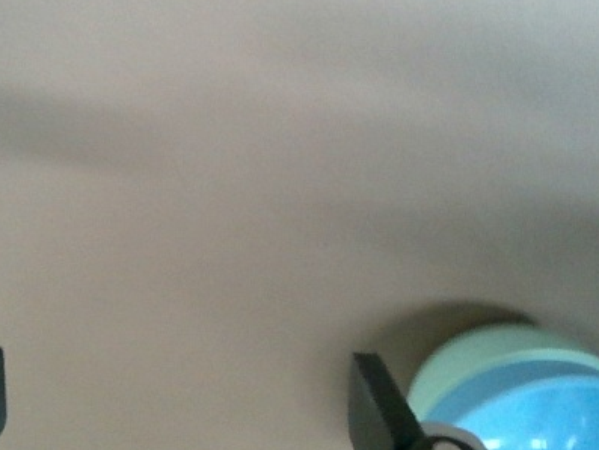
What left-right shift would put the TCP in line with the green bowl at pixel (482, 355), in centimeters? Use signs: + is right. 16.0
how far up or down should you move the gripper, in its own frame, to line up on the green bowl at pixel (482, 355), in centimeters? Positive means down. 6.0
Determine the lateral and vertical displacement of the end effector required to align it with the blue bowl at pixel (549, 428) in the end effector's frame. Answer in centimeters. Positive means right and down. 22.2, 12.3
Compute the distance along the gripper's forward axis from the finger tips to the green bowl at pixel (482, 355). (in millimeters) 157
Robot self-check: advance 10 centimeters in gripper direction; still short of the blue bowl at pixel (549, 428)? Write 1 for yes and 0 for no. 1
